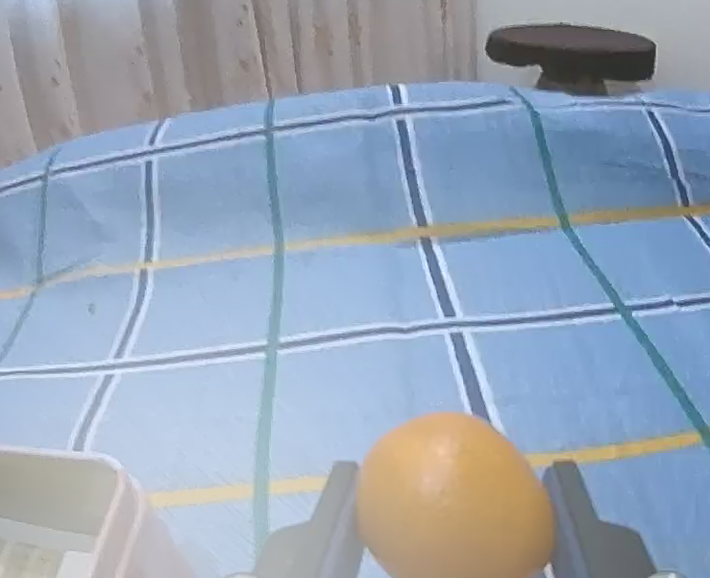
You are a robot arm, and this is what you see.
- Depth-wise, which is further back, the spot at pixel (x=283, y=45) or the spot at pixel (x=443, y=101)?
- The spot at pixel (x=283, y=45)
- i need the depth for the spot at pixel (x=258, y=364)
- Around 9.5 inches
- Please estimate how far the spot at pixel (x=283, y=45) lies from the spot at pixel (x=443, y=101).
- Around 47.1 inches
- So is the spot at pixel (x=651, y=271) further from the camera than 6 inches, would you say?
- Yes
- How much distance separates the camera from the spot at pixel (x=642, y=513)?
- Around 6.1 inches
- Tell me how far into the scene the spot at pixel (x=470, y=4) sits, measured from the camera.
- Around 86.1 inches
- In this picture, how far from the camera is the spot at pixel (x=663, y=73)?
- Around 82.6 inches
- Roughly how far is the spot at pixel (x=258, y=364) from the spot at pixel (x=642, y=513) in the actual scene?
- Around 6.2 inches
